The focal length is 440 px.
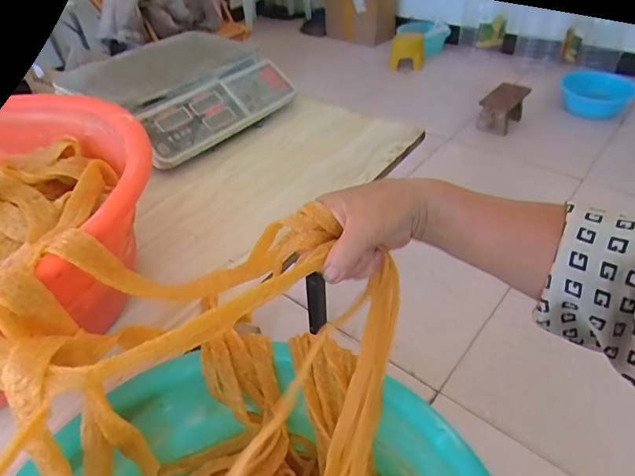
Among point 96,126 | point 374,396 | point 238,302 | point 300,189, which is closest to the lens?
point 238,302

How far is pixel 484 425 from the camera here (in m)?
1.12

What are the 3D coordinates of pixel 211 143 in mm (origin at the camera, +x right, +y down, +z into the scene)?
(-193, -173, 807)

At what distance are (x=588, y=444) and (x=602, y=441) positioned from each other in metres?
0.03

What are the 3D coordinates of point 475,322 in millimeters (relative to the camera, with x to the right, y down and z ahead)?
(469, 251, 1315)

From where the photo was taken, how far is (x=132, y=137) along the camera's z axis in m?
0.49

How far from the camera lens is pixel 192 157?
77.4 cm

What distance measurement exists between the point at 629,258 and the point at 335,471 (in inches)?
11.70

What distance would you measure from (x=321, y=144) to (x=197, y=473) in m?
0.53

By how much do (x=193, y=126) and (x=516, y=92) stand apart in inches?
79.12

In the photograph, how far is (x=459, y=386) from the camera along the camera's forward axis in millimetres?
1203

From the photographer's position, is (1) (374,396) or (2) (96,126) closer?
(1) (374,396)

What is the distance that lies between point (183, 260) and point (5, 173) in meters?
0.22

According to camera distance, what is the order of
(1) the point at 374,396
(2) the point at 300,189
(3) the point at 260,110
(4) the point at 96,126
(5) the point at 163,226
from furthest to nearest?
1. (3) the point at 260,110
2. (2) the point at 300,189
3. (5) the point at 163,226
4. (4) the point at 96,126
5. (1) the point at 374,396

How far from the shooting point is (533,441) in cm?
106.0

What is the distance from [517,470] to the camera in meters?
1.03

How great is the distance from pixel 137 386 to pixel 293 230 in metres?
0.22

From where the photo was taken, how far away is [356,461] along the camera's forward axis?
40.1 cm

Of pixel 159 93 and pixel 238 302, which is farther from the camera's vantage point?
pixel 159 93

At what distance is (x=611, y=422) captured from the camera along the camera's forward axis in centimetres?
100.9

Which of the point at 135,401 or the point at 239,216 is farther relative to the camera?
the point at 239,216

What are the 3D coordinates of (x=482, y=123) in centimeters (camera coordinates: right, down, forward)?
(84.6, -58.5, 225.9)

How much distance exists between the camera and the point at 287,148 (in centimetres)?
78.9
